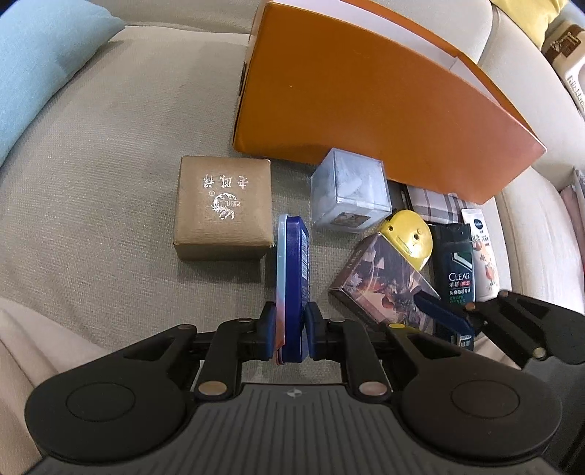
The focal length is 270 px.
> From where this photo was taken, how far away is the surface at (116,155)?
18.1 centimeters.
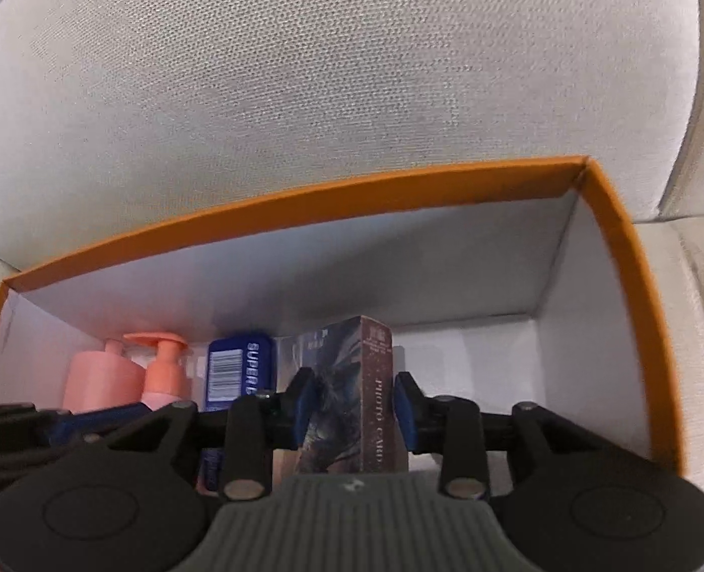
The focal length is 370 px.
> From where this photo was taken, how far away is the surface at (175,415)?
8.2 centimeters.
